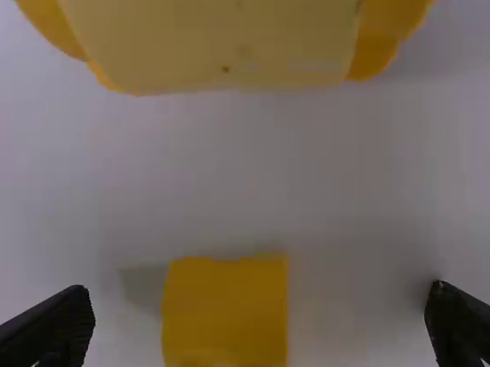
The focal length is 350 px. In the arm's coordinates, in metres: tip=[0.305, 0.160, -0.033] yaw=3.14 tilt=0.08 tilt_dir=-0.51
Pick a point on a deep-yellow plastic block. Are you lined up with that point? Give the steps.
Deep-yellow plastic block: pixel (225, 318)
Where the gripper would land: (257, 303)
Gap right in the image ≈ -0.007 m
Gap up in the image ≈ 0.006 m (measured in the arm's xy plane; from this camera angle, the point appears below the landing spot)
Image right, in the arm's axes = (cos(yaw), sin(yaw)) = (cos(3.14), sin(3.14)) = (-1.000, 0.002)
Image up, in the arm's axes = (-sin(yaw), cos(yaw)) = (-0.002, -1.000)
Move = gap right × image right + gap up × image up = -0.007 × (-1.000, 0.002) + 0.006 × (-0.002, -1.000) = (0.007, -0.006) m
Target = tip + move = (0.305, 0.160) + (0.007, -0.006) = (0.312, 0.154) m
Distance to move = √(0.007² + (-0.006)²) = 0.009 m
Lined up (within 0.02 m)? 0.009 < 0.02, so yes
